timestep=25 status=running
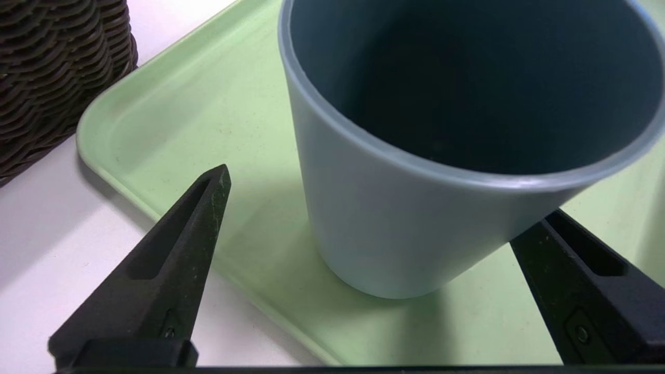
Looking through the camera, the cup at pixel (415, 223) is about 0.064m away.
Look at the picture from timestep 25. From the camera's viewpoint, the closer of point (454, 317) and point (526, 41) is point (526, 41).
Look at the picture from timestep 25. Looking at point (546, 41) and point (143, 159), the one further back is point (143, 159).
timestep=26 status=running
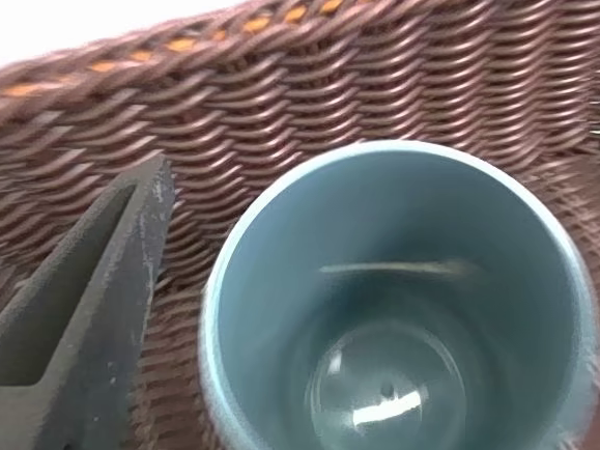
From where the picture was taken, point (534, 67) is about 0.221m away.
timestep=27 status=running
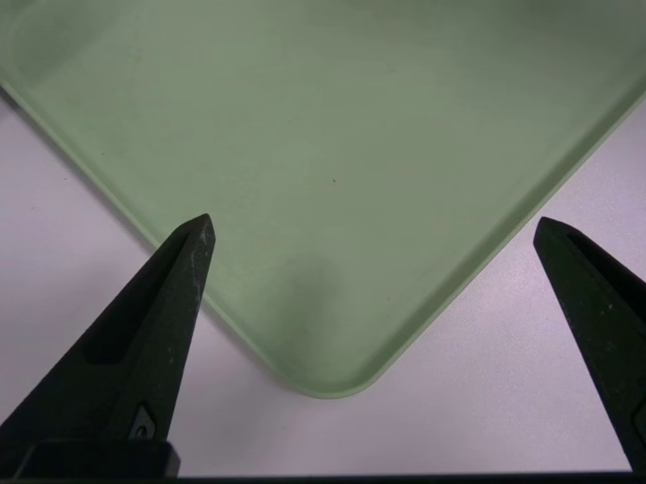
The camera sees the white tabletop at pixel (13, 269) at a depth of 0.219m.
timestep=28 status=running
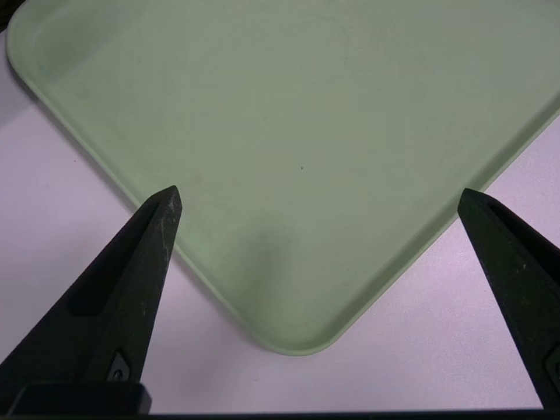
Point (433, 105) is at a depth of 0.246m.
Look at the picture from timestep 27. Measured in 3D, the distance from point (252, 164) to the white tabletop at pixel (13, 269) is 0.129m.
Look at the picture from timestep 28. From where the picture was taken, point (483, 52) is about 0.255m away.
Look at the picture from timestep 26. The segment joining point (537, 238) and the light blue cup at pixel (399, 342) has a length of 0.070m.
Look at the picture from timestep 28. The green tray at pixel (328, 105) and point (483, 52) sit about 0.119m from each other.
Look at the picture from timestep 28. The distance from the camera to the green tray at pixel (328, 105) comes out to 0.242m.
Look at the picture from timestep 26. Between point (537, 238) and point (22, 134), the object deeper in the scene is point (22, 134).
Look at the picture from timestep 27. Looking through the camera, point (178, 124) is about 0.231m away.
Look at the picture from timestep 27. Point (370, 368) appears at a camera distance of 0.218m.
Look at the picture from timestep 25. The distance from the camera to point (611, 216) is 0.159m.
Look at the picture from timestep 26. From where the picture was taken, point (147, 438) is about 0.237m away.
